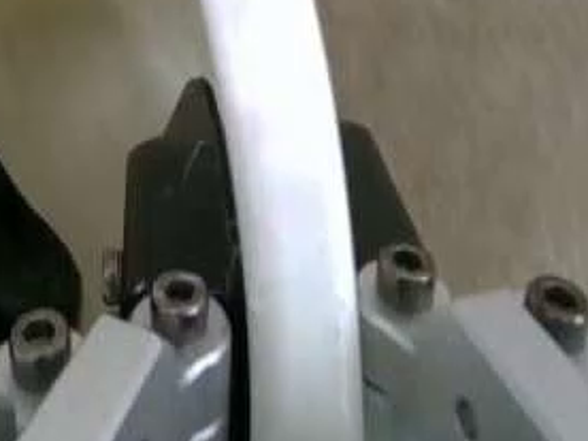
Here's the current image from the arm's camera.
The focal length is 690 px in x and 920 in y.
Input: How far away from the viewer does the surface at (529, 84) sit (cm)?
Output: 38.5 cm
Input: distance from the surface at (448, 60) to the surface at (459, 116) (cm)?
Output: 2.3 cm
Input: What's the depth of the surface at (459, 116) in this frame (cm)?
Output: 38.7 cm
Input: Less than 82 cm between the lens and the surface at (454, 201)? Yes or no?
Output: yes
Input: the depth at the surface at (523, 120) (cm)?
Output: 38.5 cm
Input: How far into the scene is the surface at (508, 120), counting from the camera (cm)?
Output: 38.5 cm
